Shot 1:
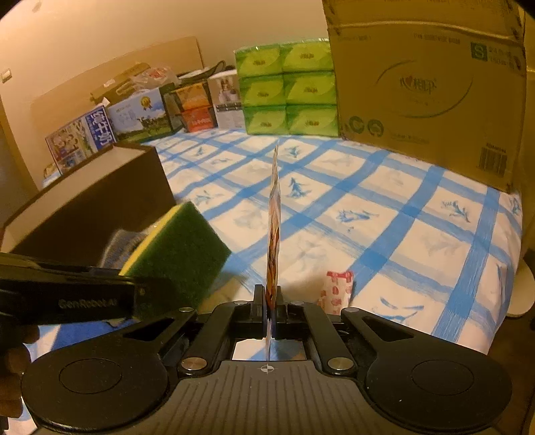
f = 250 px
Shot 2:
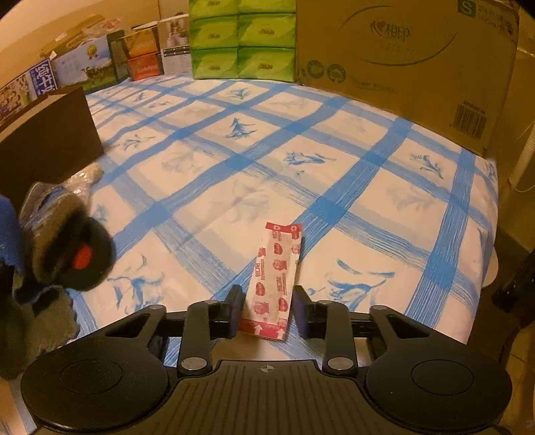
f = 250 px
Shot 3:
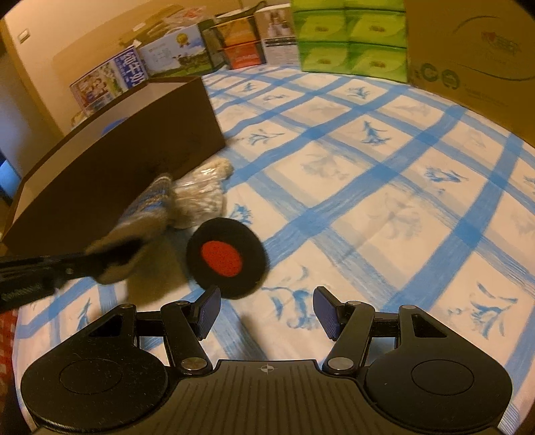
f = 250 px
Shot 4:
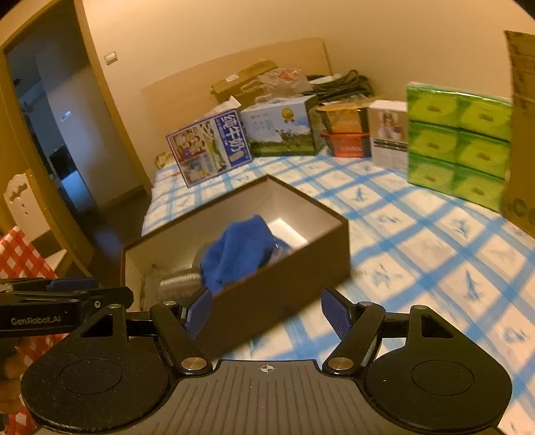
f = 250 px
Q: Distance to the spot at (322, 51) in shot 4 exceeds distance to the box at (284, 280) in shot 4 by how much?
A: About 45.7 in.
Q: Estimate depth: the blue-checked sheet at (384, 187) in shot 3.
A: About 9.5 in.
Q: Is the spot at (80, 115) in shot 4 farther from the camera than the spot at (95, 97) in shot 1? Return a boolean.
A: True
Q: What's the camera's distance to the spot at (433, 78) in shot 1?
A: About 11.8 in.
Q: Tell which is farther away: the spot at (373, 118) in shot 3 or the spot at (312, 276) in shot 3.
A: The spot at (373, 118) in shot 3.
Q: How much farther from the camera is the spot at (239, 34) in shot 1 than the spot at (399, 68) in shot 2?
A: 34.8 in.
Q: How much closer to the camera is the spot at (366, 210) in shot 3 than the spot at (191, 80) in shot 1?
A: 42.7 in.
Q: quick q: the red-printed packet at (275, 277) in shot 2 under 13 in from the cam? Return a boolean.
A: True
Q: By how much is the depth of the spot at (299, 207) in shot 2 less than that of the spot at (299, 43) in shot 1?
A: 9.3 in.
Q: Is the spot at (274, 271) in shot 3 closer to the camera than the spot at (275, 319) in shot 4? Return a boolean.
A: True
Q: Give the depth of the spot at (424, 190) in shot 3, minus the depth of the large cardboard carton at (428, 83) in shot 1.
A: -3.4 in.
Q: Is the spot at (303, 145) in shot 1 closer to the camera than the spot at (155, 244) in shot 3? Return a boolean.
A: False
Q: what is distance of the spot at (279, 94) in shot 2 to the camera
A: About 16.1 in.
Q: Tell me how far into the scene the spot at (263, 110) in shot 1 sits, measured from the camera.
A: About 24.0 in.
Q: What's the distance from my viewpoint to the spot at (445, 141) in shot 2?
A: About 12.2 in.
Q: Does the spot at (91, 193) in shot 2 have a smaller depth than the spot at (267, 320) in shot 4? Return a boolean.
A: True
